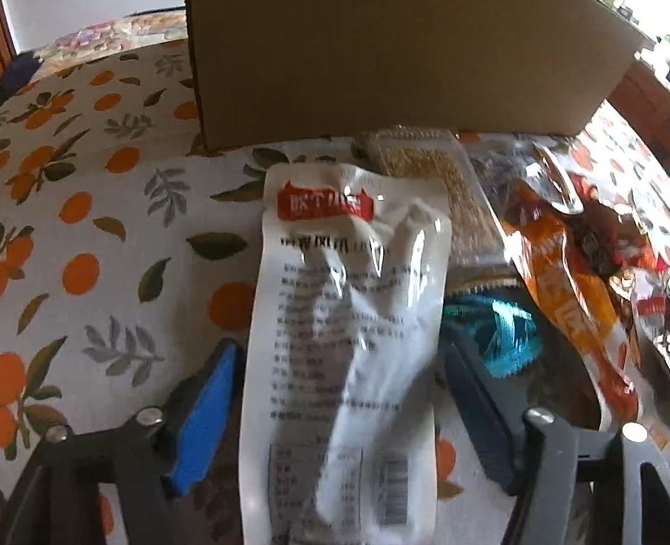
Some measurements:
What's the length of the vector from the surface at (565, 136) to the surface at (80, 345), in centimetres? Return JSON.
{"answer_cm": 35.5}

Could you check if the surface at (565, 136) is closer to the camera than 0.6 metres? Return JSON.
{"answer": true}

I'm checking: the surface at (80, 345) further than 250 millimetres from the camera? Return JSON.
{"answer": false}

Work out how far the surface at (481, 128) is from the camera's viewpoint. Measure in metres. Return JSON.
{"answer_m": 0.208}

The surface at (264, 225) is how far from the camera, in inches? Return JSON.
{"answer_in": 5.0}

